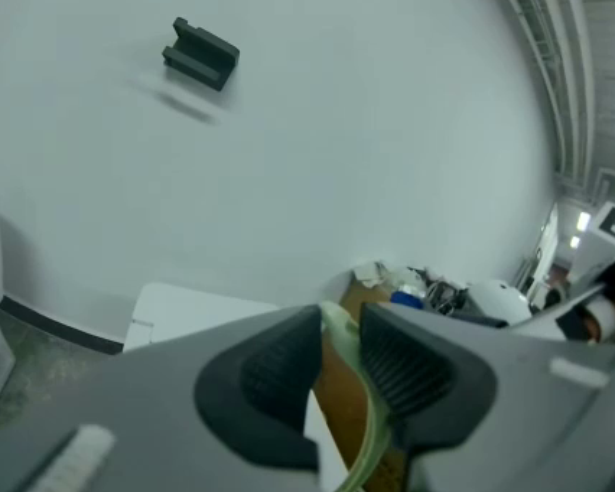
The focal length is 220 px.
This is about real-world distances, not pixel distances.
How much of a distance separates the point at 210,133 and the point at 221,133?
0.102 ft

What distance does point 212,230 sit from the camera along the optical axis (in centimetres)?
64.9

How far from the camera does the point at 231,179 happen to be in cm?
59.5

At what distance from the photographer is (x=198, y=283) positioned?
72.1 cm

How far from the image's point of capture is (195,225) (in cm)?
62.6

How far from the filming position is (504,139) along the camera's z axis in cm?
92.6

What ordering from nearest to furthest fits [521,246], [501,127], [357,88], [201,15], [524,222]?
[201,15]
[357,88]
[501,127]
[524,222]
[521,246]

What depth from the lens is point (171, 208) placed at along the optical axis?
0.58m

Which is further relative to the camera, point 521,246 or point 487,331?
point 521,246

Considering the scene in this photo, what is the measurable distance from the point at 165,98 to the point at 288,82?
1.103 feet

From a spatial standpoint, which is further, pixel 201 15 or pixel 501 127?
pixel 501 127

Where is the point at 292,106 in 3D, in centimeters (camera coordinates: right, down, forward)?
(-5.4, -39.6, 53.9)

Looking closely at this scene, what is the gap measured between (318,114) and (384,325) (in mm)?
638

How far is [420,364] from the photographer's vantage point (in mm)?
72

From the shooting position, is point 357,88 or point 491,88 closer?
point 357,88

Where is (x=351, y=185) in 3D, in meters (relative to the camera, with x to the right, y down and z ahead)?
(0.152, -0.209, 0.719)

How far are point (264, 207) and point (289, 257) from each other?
0.690 ft

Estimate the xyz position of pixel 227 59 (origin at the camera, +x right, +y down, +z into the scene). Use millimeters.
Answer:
(-213, -434, 396)

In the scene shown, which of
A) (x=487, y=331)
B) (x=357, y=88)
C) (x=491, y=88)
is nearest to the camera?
(x=487, y=331)

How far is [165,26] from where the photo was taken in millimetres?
336

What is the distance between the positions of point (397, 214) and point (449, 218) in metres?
0.39

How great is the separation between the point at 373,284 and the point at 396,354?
77.8 centimetres

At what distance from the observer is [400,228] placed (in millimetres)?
892
